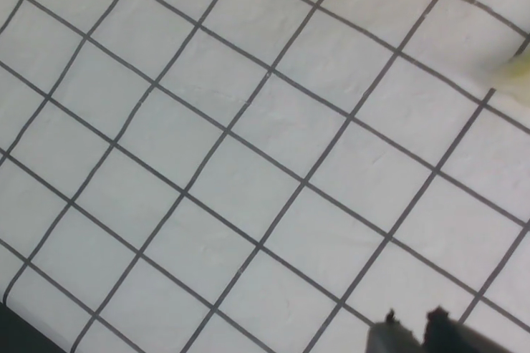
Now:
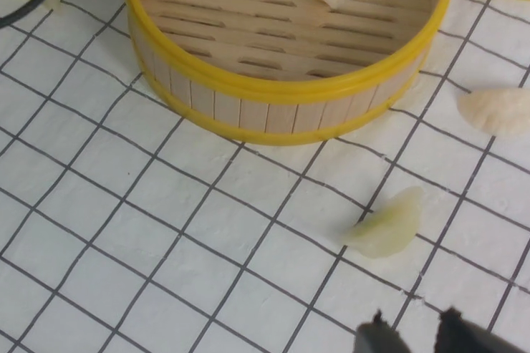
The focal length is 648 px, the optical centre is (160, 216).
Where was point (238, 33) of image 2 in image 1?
out of view
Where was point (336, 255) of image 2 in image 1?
[480, 102]
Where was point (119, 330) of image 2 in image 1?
[189, 192]
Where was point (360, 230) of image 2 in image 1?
[518, 68]
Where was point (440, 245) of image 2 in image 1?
out of view
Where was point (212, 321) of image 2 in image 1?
[304, 185]
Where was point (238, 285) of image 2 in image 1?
[341, 140]
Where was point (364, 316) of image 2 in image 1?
[510, 184]
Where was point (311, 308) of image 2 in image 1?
[436, 172]
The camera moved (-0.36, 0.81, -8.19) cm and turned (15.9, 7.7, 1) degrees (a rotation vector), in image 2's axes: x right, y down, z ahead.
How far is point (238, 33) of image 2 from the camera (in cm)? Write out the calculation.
Match in image 1: out of view, so can't triangulate
Depth by eye ≈ 46.8 cm
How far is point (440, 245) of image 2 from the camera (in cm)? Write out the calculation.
Match in image 1: out of view, so can't triangulate
Depth by eye ≈ 41.7 cm
